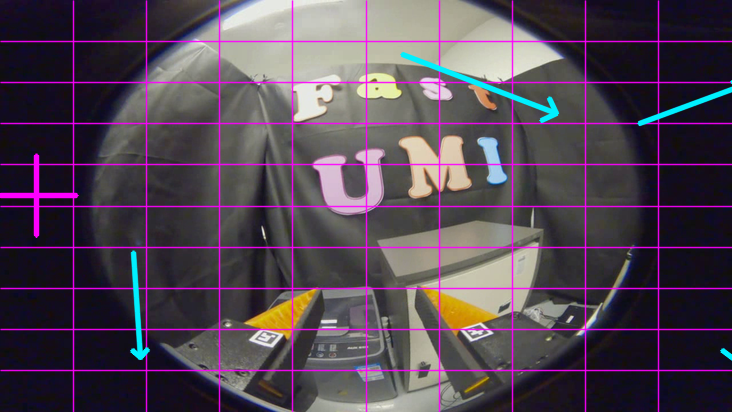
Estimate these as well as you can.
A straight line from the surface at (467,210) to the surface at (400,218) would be 31.9 centimetres long.
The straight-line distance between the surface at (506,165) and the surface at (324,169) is 90.9 centimetres.
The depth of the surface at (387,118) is 73.6 centimetres.
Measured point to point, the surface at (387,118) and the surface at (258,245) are 84.0 centimetres apart.
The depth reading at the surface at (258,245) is 67.7 centimetres.
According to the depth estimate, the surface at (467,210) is 76.5 centimetres from the camera.
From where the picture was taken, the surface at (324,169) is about 73.1 centimetres away.
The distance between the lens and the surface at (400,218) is 74.9 centimetres.
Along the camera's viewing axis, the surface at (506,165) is 76.8 centimetres out.
